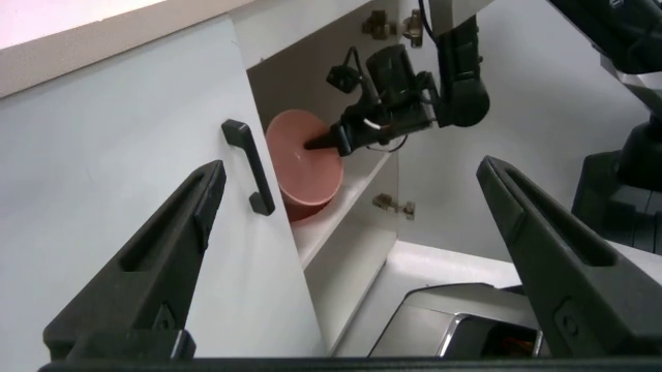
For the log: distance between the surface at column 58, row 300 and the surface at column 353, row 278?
approx. 0.662 metres

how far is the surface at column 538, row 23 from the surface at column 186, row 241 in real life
approx. 0.622 metres

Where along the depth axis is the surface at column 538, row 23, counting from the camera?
approx. 0.518 metres

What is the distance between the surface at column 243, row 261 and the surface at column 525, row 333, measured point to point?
approx. 0.498 metres

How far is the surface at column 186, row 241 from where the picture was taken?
approx. 0.094 metres

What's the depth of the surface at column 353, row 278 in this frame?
approx. 0.802 metres

